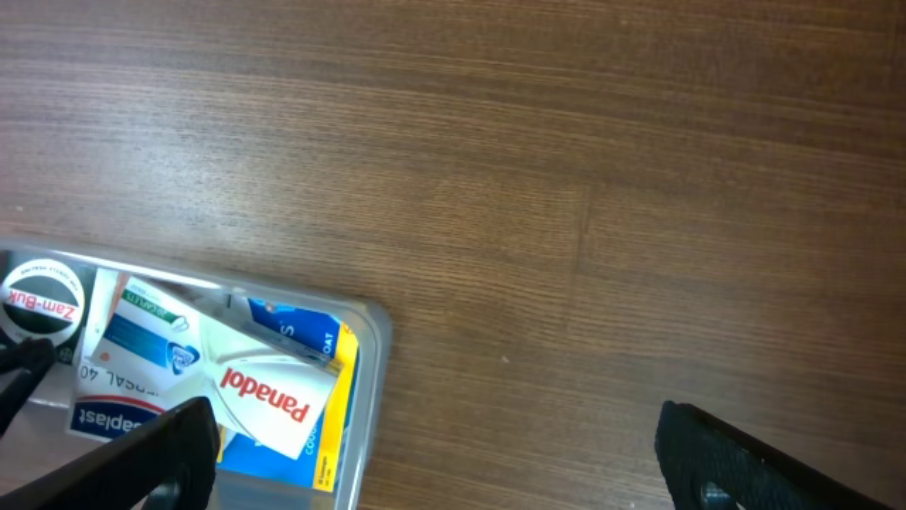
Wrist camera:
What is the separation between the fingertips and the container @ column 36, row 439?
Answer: 36.7 centimetres
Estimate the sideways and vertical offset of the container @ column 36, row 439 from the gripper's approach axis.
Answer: left: 28.3 centimetres and down: 17.4 centimetres
